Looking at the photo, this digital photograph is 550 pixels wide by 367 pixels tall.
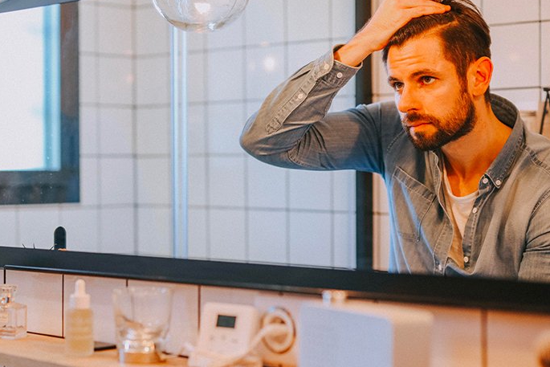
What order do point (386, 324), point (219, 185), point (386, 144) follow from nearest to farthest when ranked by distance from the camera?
point (386, 324), point (386, 144), point (219, 185)

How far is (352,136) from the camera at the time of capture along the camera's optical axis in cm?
147

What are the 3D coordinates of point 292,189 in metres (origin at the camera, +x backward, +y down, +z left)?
(-1.59, 0.01, -0.03)

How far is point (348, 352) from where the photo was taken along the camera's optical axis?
45.8 inches

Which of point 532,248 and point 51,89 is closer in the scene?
point 532,248

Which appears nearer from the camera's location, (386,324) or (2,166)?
(386,324)

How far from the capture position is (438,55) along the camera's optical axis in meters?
1.33

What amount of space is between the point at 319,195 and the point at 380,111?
216 millimetres

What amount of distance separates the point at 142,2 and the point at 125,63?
26cm

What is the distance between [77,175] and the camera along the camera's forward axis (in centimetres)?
185

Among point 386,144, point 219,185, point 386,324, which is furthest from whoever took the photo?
point 219,185

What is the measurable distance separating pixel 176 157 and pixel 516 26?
80 centimetres

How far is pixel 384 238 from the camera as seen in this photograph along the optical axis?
1.40 meters

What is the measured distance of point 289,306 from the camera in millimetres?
1392

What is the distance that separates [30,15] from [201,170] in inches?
20.8

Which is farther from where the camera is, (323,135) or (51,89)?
(51,89)

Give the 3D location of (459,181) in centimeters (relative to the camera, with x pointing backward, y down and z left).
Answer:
(-132, 0, -30)

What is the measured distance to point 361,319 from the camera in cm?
114

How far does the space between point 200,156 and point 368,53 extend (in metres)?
0.52

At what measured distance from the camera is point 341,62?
1.44 meters

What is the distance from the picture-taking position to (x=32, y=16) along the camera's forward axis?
1838 mm

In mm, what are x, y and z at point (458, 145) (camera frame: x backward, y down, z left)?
(-1327, -61, -295)

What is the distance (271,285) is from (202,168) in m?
0.44
